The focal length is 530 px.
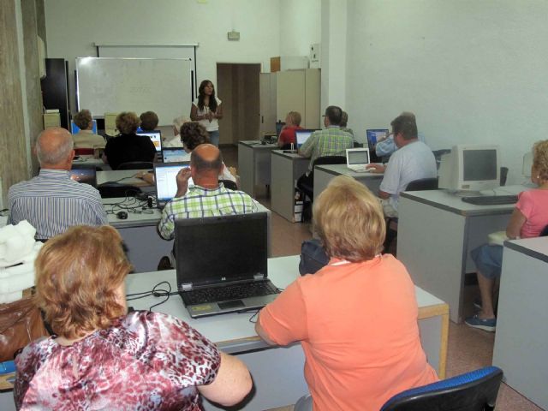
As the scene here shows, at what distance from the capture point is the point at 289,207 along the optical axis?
21.1 ft

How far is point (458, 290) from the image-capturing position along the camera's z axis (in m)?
3.57

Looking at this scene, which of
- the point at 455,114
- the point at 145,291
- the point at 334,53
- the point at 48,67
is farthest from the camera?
the point at 48,67

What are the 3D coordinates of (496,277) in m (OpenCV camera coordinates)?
(1.46, 0.47, 3.49)

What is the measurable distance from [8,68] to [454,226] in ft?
12.6

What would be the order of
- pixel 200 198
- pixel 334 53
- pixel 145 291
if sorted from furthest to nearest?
pixel 334 53 > pixel 200 198 > pixel 145 291

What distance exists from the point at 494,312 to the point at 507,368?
0.82 m

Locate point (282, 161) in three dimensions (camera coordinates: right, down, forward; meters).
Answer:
(0.10, -0.55, 6.59)

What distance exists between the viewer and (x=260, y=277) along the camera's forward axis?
2154 mm

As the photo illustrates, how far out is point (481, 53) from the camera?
520 cm

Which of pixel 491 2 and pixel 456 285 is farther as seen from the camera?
pixel 491 2

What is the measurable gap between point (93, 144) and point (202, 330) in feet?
16.8

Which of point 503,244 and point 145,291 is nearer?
point 145,291

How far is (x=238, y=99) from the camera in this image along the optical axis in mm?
13727

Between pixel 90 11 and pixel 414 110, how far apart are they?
21.6ft

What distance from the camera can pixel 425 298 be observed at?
2.13 m

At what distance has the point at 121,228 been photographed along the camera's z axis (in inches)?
140

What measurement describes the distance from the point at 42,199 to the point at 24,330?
1.29 meters

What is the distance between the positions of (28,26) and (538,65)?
18.4 feet

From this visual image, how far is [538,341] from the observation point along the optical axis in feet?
8.53

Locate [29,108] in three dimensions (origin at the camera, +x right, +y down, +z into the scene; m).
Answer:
(-2.72, -1.08, 5.92)

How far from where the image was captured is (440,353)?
2.14m

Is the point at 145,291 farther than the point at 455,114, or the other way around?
the point at 455,114
